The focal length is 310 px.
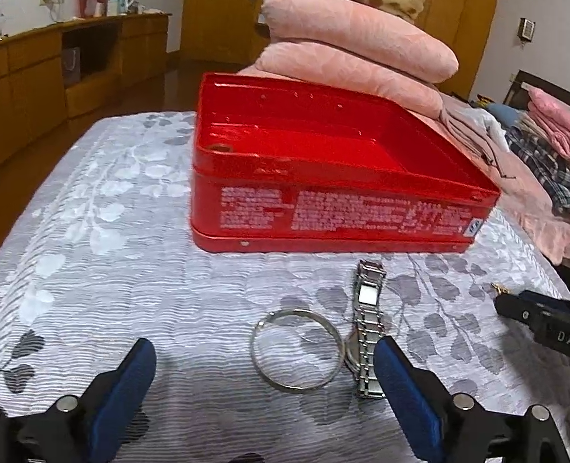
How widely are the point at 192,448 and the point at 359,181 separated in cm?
16.4

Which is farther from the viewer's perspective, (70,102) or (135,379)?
(70,102)

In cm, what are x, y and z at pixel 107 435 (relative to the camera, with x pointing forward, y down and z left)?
(5.6, 5.2, 4.6)

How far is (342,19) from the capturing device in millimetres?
745

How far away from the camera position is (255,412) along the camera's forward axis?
11.8 cm

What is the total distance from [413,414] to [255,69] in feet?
3.416

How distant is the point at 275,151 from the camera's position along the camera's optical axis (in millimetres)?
324

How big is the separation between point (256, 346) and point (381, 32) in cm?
95.7

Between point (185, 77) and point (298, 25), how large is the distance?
213.1cm

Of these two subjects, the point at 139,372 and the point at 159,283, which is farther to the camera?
the point at 159,283

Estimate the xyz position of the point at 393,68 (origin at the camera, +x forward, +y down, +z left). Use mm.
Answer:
(852, -538, -361)

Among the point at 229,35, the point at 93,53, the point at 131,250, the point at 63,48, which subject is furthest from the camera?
the point at 229,35

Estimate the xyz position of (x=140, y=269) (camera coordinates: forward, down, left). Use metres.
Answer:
(0.167, 0.022, 0.086)

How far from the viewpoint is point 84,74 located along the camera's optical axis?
1524 millimetres

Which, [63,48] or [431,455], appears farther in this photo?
[63,48]

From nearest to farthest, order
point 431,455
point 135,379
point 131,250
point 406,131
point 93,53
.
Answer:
point 431,455
point 135,379
point 131,250
point 406,131
point 93,53

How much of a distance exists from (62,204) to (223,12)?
392.0cm

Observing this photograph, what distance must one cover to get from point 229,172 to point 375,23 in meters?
0.904

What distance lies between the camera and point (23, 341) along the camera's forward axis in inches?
4.29

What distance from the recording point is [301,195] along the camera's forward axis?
0.175 meters

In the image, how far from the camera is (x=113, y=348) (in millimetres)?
125

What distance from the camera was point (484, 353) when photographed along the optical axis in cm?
16.4

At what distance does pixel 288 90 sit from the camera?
34.5cm
